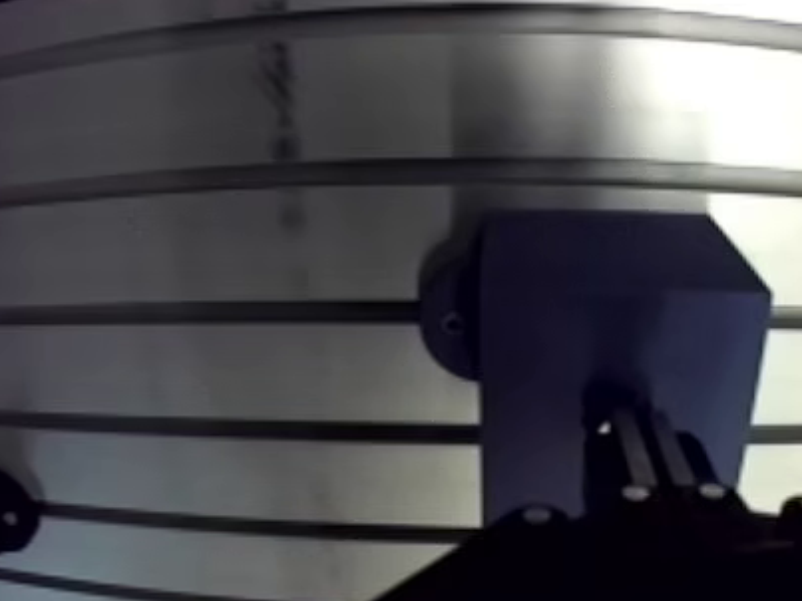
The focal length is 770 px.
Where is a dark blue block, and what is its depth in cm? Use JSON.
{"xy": [625, 299], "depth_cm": 18.6}
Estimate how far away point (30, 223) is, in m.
0.247
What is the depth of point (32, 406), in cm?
28.5
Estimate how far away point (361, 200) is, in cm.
24.6
